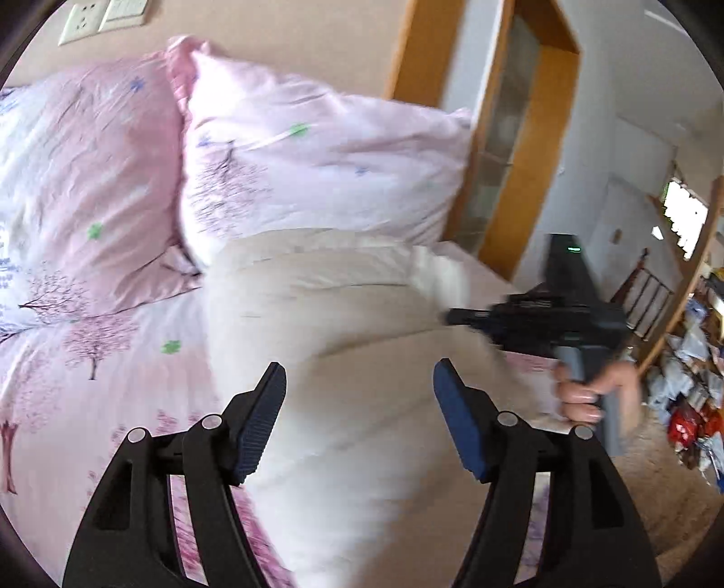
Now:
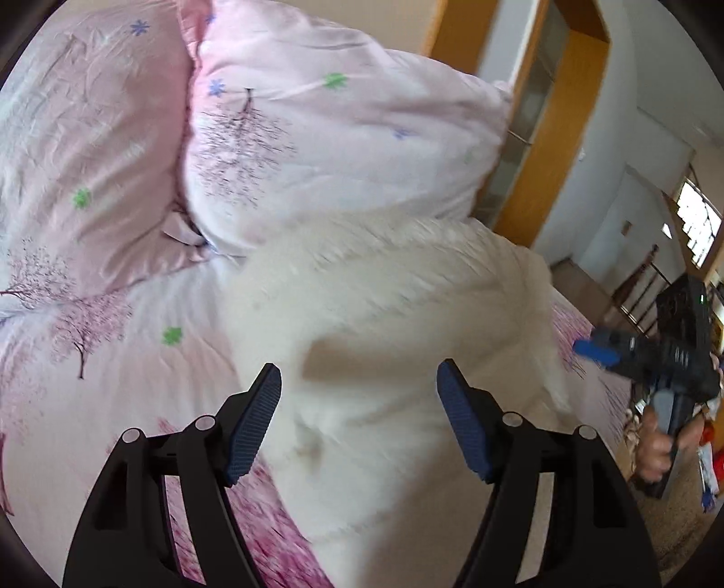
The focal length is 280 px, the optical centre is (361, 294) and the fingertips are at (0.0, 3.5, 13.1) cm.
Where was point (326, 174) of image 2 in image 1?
[299, 210]
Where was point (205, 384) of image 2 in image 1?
[198, 388]
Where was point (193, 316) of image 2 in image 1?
[190, 332]
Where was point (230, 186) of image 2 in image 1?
[218, 224]
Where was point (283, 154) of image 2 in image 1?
[261, 195]
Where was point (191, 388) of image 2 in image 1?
[187, 391]
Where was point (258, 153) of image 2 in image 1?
[240, 195]
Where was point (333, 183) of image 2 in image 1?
[306, 217]
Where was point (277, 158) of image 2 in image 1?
[256, 199]
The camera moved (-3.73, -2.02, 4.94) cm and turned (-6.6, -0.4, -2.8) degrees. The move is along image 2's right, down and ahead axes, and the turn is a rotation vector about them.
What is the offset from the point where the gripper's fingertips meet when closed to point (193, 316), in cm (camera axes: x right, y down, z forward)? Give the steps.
Match in image 1: (190, 332)
Lens distortion: too large to triangulate
Depth by eye ≈ 22.7 cm
Right of the camera ≈ -15.6 cm
Down from the camera ≈ 2.0 cm
Offset = (right, down, depth) - fingertips = (-15.6, 2.0, 22.7) - (0.0, 3.5, 13.1) = (-15.6, -1.5, 9.6) cm
Is that point where the fingertips would close? no
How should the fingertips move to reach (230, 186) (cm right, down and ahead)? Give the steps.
Match in image 1: (218, 224)
Lens distortion: too large to triangulate
Depth by eye ≈ 28.3 cm
Right of the camera ≈ -15.2 cm
Down from the camera ≈ -12.6 cm
Offset = (right, down, depth) - fingertips = (-15.2, -12.6, 28.3) - (0.0, 3.5, 13.1) = (-15.2, -16.1, 15.2) cm
Is that point where the fingertips would close? no
